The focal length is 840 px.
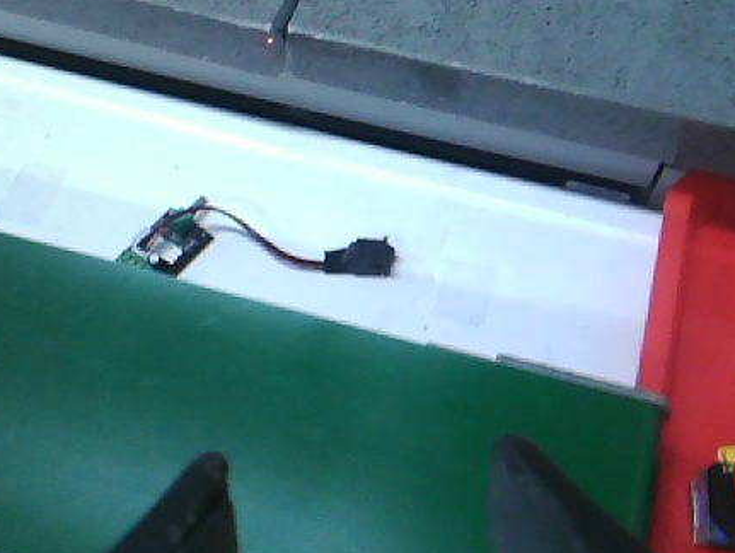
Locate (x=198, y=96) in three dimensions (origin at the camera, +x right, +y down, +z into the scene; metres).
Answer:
(-0.115, -0.122, 0.570)

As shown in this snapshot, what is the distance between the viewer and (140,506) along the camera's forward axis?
0.36 metres

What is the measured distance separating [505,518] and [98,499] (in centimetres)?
30.1

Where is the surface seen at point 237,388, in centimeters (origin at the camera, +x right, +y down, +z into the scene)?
(-6.0, 5.2, 38.6)

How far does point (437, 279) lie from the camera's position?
490 millimetres

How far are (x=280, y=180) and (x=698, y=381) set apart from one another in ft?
0.89

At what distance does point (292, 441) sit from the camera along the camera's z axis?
1.227 feet

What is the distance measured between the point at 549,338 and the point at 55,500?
268 mm

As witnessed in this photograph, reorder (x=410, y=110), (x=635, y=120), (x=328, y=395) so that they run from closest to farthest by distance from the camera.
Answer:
1. (x=328, y=395)
2. (x=635, y=120)
3. (x=410, y=110)

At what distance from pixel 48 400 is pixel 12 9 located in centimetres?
27.0

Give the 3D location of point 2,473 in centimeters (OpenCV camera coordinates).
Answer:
(-16.0, 8.7, 36.9)

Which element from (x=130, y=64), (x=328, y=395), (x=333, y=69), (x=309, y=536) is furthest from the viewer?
(x=130, y=64)

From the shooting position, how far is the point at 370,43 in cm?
45.5

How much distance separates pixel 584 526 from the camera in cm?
8.7

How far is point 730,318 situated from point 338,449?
0.805 ft

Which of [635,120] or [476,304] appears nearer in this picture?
[635,120]

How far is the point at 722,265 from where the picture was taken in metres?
0.49

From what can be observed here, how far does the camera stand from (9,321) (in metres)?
0.41

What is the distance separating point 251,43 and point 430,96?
4.15 inches

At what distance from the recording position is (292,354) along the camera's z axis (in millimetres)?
394

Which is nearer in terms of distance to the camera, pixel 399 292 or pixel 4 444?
pixel 4 444

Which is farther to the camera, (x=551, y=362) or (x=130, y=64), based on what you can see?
(x=130, y=64)

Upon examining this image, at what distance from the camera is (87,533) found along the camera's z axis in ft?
1.17
